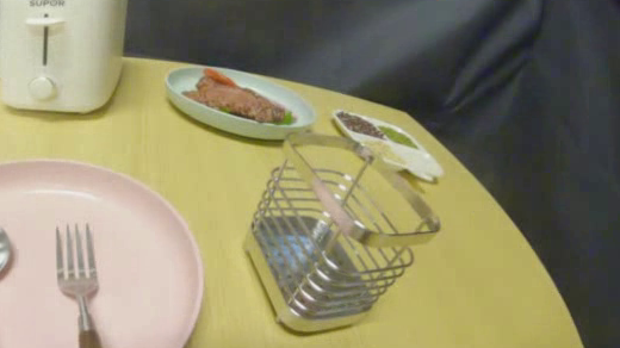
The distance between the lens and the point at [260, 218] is 27 centimeters.
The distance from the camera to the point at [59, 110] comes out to 35 centimeters.
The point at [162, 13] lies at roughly 66 centimeters from the camera.
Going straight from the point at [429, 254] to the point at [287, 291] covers 23 centimeters.
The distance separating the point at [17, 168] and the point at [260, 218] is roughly 19 centimeters.
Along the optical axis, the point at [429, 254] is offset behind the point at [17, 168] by 18 centimeters.
